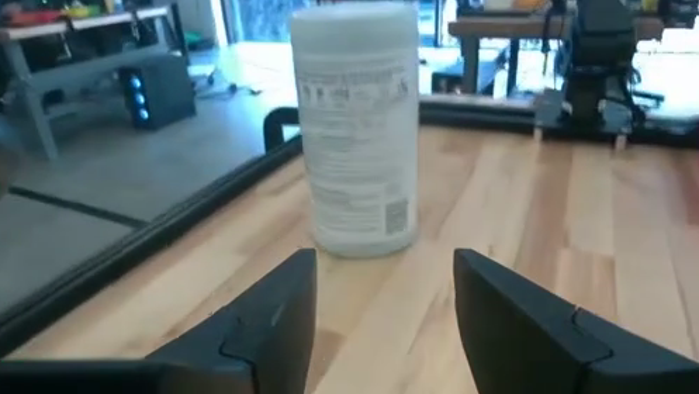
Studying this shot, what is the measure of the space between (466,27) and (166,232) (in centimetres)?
173.8

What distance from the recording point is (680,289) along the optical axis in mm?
359

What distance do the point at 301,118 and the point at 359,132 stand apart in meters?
0.058

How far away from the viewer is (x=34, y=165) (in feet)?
10.378

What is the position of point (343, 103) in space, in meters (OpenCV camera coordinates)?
(-0.005, -0.074, 0.357)

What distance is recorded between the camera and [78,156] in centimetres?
324.8

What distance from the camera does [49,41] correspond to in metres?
3.252

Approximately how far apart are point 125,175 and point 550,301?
3.186 meters

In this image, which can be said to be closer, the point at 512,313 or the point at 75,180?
the point at 512,313

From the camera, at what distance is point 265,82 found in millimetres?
4440

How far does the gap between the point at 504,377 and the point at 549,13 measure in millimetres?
2068

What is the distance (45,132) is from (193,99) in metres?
1.121

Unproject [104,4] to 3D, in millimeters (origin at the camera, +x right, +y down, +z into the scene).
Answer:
(-1833, -1437, 3356)

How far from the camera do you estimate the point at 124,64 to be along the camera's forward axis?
3.449 m

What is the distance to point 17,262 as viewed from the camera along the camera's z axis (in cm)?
206.6

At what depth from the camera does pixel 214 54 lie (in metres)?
5.176

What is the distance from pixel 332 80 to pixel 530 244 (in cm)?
23.9

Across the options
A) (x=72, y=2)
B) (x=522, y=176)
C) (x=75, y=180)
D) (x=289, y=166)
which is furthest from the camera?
(x=72, y=2)

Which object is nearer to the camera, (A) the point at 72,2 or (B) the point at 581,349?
(B) the point at 581,349

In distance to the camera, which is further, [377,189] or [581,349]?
[377,189]

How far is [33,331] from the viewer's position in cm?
35.3

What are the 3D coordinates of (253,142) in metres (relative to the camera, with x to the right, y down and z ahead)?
(-0.689, -0.391, 3.270)

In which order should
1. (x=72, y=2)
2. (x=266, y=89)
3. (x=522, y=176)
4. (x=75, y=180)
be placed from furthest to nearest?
(x=266, y=89), (x=72, y=2), (x=75, y=180), (x=522, y=176)
